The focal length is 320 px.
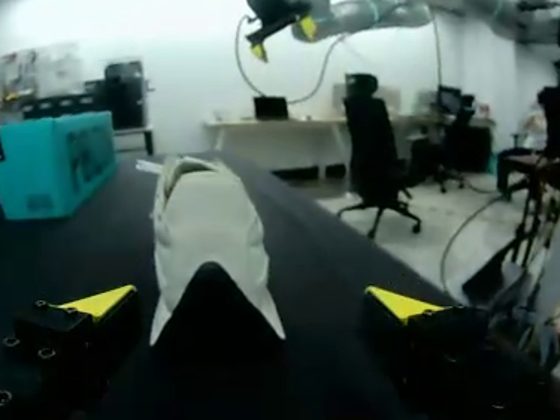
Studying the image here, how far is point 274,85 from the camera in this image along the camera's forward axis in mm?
3217

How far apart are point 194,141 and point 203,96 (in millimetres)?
479

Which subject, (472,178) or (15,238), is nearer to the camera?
(15,238)

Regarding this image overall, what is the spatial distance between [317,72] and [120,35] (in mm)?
2214

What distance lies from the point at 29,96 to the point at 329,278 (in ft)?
11.70

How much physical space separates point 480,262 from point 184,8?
346.3cm

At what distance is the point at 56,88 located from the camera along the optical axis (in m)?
2.24

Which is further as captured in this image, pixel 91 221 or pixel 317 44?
pixel 317 44

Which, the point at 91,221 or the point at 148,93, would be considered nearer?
the point at 91,221

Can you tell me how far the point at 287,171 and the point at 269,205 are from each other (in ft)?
10.65

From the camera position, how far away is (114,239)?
1.178 feet

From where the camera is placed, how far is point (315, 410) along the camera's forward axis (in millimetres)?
153

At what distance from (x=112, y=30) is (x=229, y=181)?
3388mm

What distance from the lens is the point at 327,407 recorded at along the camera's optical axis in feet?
0.51

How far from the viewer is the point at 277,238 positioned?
381 millimetres

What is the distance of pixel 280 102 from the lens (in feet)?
9.99

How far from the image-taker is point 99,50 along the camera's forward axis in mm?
2531

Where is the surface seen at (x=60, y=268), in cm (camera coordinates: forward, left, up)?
(27.8, 23.4, -7.1)

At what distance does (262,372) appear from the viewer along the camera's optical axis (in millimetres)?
182

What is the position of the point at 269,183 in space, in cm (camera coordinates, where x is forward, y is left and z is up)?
(64.0, 2.1, 5.4)

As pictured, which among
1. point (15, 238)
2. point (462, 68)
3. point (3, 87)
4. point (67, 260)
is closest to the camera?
point (67, 260)

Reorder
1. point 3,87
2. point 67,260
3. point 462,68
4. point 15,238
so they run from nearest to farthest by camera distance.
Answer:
1. point 67,260
2. point 15,238
3. point 3,87
4. point 462,68

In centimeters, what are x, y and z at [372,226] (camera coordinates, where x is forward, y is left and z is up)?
(231.2, -69.7, -13.4)
